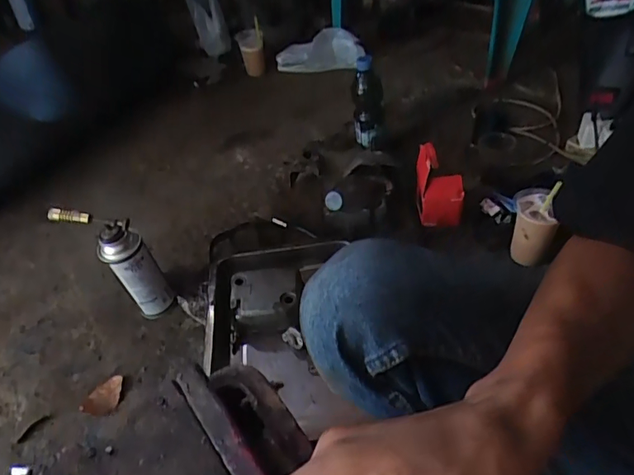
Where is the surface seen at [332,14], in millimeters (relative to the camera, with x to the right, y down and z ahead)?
(36, -533, 1156)

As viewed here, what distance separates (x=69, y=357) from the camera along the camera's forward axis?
82.2cm

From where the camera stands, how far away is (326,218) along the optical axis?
0.891m

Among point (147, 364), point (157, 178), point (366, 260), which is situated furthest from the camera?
point (157, 178)

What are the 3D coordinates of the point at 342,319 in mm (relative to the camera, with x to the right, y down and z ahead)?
(17, 56, 327)

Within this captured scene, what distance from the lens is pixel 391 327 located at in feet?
1.045

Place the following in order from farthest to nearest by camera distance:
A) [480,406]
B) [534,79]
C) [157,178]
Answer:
[534,79], [157,178], [480,406]

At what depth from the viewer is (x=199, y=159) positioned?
111.5 cm

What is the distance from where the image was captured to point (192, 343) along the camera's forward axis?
0.803 metres

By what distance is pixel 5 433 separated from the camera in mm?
724

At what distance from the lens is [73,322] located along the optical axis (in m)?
0.864

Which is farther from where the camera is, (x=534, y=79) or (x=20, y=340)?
(x=534, y=79)

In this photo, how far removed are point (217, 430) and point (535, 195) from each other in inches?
25.14

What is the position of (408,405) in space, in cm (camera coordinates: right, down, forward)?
(6.4, 11.7, 33.9)

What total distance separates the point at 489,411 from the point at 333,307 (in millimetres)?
130

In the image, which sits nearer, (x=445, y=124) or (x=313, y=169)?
(x=313, y=169)

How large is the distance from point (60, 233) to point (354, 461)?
3.282 feet

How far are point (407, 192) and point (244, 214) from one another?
1.077 ft

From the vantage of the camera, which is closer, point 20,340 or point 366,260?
point 366,260

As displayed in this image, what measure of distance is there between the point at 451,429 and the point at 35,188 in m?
1.114

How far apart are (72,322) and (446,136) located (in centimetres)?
86.3

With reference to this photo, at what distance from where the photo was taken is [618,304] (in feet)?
1.063

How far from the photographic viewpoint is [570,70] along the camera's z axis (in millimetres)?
1182
